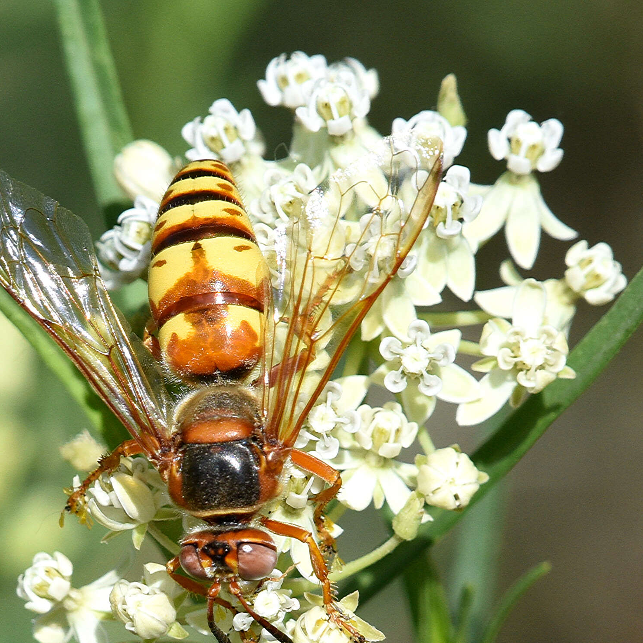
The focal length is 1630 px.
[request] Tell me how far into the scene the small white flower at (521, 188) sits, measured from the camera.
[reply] The distance from the camera to the small white flower at (521, 188) is 4.9 inches.
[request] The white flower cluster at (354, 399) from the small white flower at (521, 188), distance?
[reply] From the white flower cluster at (354, 399) to the small white flower at (521, 188) it is 0.9 inches.
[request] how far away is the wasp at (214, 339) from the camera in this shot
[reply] The camera is separated from the wasp at (214, 339) by 4.8 inches.
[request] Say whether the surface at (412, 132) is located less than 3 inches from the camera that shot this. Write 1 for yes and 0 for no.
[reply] 0
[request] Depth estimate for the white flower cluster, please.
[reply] The distance from the camera to the white flower cluster comes out to 4.6 inches.
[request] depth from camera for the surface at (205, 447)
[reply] Along the camera's viewing axis, the surface at (205, 447) is 4.6 inches out.
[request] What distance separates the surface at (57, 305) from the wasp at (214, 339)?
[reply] The Euclidean distance from the surface at (57, 305) to the wasp at (214, 339) measures 0.5 inches.
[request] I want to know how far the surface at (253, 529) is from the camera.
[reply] The surface at (253, 529) lies at roughly 4.5 inches from the camera.
